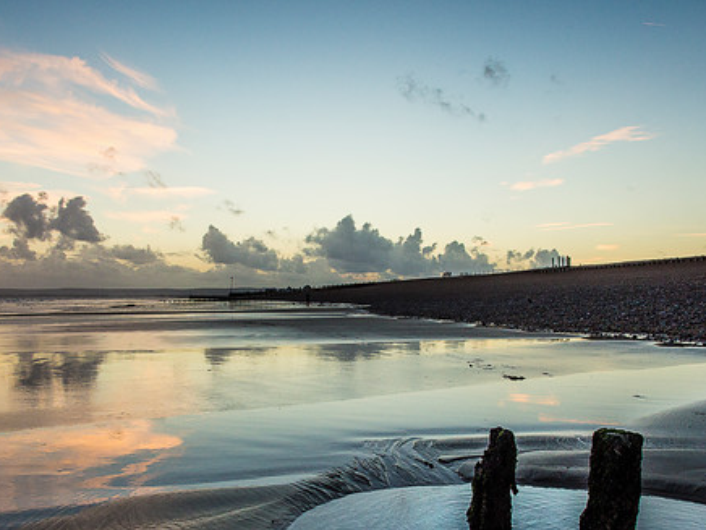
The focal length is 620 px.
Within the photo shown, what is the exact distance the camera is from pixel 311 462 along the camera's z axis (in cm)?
862

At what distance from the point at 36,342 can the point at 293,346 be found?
41.5 feet

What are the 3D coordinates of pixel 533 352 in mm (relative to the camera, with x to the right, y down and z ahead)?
(6645, 3378, 23432)

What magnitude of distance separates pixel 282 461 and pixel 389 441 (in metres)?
2.03

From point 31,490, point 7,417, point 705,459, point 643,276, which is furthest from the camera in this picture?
point 643,276

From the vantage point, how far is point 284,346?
27.3 meters

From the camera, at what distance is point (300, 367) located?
19789 millimetres

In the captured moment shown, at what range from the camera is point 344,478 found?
7984 millimetres

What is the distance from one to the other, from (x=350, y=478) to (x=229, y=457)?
1965 mm

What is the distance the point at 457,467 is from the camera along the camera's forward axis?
28.5ft

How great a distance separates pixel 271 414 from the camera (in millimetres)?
12121

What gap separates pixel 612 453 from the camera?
6109 mm

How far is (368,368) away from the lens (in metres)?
19.4

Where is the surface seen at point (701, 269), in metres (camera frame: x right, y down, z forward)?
(37.45, 1.04, 70.53)

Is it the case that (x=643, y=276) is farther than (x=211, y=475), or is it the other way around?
(x=643, y=276)

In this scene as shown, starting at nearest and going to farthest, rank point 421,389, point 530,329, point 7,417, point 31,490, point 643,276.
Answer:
point 31,490 → point 7,417 → point 421,389 → point 530,329 → point 643,276

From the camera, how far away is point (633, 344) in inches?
1009

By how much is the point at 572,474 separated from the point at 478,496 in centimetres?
279

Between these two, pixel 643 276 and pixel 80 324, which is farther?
pixel 643 276

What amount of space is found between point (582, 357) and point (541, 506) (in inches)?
609

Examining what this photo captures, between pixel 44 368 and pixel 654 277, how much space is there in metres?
62.5

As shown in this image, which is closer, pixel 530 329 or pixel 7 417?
pixel 7 417

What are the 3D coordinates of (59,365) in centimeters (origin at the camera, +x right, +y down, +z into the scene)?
(-970, 335, 1957)
